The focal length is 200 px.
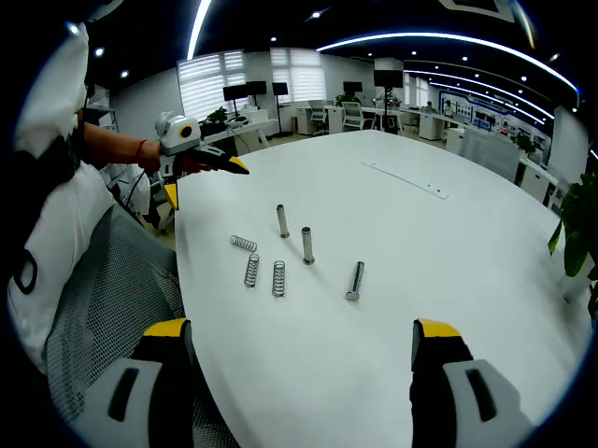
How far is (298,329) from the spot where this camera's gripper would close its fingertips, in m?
0.093

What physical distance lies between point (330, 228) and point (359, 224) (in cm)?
5.4

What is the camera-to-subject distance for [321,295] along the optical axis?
0.237 metres

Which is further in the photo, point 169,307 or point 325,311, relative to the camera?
point 169,307

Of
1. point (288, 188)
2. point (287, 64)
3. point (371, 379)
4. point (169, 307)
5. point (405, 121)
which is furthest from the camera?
point (405, 121)

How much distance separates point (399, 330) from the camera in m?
0.184

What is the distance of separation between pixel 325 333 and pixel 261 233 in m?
0.212

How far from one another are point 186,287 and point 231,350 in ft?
0.437

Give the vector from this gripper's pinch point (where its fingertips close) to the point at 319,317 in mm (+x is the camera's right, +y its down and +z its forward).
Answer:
(15, 39, 88)

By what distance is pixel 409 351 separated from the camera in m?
0.161

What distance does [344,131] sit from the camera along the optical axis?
3.533 meters

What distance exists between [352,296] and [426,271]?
125mm

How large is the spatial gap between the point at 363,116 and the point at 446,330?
4.023 metres

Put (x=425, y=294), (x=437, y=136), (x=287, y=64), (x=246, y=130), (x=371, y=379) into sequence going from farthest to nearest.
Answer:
(x=437, y=136) → (x=287, y=64) → (x=246, y=130) → (x=425, y=294) → (x=371, y=379)

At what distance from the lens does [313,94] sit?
4.454 m

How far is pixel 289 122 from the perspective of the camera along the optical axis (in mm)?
4611

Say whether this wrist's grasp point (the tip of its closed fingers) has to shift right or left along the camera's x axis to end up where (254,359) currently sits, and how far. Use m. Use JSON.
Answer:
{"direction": "left", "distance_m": 0.056}

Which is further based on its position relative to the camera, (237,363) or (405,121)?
(405,121)

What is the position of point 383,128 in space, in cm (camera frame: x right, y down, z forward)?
(159.2, -203.7, 328.3)

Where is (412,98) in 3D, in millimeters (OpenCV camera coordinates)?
(3903, -4740, 5023)

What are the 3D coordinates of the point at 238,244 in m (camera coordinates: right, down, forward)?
(-0.109, 0.022, 0.322)

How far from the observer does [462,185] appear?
1.502ft

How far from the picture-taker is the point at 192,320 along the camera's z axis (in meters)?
0.213

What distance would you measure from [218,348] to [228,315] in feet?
0.155

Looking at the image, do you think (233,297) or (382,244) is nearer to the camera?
(233,297)

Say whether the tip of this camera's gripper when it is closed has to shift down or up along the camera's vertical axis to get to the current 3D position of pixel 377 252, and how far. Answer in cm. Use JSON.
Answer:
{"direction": "up", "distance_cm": 2.9}

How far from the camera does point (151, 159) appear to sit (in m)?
0.299
